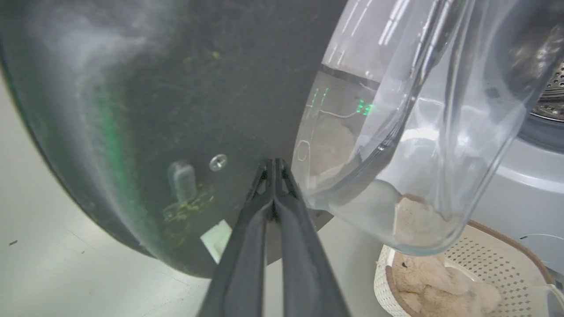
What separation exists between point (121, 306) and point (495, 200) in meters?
0.891

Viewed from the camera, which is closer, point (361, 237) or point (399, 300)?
point (399, 300)

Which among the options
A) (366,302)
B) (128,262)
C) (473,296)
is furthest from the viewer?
(128,262)

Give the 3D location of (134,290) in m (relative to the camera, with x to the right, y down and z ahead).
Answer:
(-0.356, 0.338, 0.513)

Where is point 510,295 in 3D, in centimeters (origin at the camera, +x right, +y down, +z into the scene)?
(48.9, 30.3, 41.9)

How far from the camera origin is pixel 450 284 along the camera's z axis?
15.25 inches

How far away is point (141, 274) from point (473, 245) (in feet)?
2.588

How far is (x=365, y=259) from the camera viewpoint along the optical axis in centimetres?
54.0

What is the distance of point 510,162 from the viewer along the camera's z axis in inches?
15.90

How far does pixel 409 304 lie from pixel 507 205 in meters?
0.307

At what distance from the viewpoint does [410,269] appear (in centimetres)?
43.2

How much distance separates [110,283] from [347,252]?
1.965ft

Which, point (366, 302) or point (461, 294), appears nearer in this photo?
point (461, 294)

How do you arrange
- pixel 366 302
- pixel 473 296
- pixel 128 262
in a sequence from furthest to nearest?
pixel 128 262 > pixel 366 302 > pixel 473 296

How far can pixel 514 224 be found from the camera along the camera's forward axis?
0.461 m

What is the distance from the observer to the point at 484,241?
437 millimetres

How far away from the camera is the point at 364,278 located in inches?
20.23

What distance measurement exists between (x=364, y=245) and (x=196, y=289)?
1.411 feet

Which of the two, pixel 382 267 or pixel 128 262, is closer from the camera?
pixel 382 267

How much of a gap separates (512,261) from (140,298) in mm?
833

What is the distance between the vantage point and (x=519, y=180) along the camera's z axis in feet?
1.325

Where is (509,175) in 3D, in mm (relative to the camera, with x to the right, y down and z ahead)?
(463, 46, 411)

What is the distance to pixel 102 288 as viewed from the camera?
50.8 centimetres
